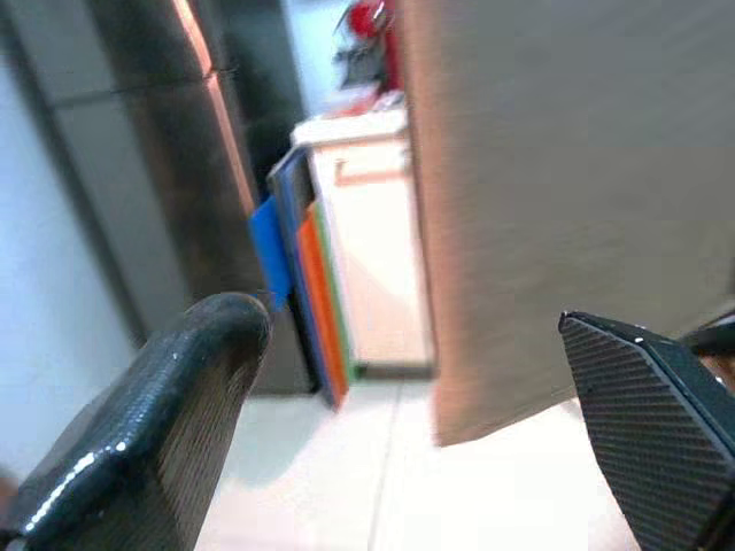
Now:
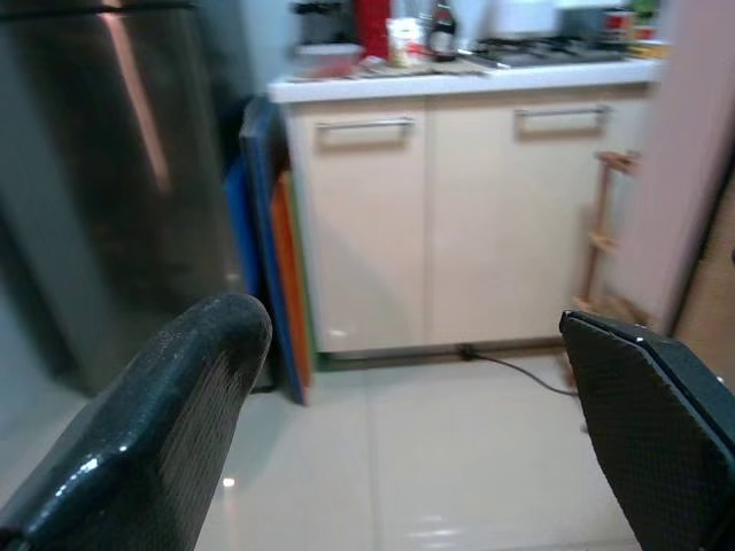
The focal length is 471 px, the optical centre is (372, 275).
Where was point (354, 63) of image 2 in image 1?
[371, 103]
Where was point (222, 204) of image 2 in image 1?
[256, 231]
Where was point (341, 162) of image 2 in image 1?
[358, 191]
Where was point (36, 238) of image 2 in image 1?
[124, 259]
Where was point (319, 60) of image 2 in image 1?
[346, 101]
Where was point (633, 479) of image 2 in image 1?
on the gripper
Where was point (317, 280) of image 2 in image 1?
[347, 297]
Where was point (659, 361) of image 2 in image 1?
on the gripper
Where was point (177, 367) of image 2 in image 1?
on the gripper
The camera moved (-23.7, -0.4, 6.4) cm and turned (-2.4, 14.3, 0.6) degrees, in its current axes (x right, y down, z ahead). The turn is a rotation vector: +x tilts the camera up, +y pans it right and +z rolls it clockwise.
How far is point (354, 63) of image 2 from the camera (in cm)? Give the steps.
Same point in image 1: (371, 103)
Lens distortion: small
Corrected for the turn = (371, 103) rotated by (2.4, -14.3, -0.6) degrees = (248, 75)
Shift in x = 248 - 354 = -106 px
Pixels from centre = 248 - 372 = -124 px
Depth = (focal length * move right - pixels from centre * move ahead) / shift = (471 * (-23.7) - (-124) * 6.4) / (-106) = (-11162.7 - (-793.6)) / (-106) = -10369.1 / (-106) = 97.8 cm
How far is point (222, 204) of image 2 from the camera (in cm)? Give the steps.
Same point in image 1: (256, 231)
Lens distortion: small
Corrected for the turn = (256, 231) rotated by (2.4, -14.3, -0.6) degrees = (118, 207)
Shift in x = 118 - 222 = -104 px
Pixels from centre = 118 - 372 = -254 px
Depth = (focal length * move right - pixels from centre * move ahead) / shift = (471 * (-23.7) - (-254) * 6.4) / (-104) = (-11162.7 - (-1625.6)) / (-104) = -9537.1 / (-104) = 91.7 cm
